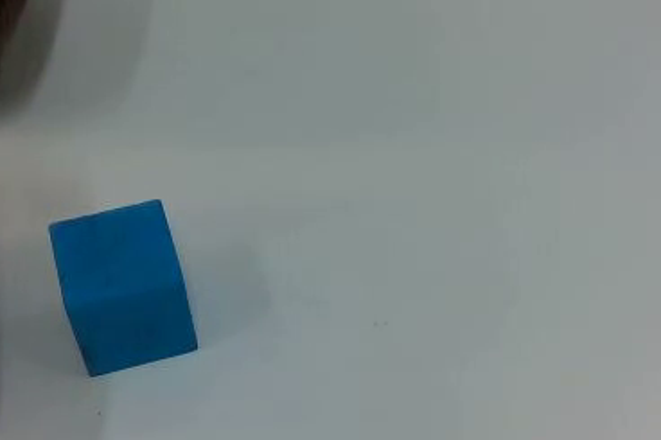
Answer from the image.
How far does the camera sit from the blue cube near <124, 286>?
Roughly 442 millimetres.

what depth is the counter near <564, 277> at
Roughly 501 millimetres.

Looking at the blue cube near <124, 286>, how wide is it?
Roughly 48 millimetres.

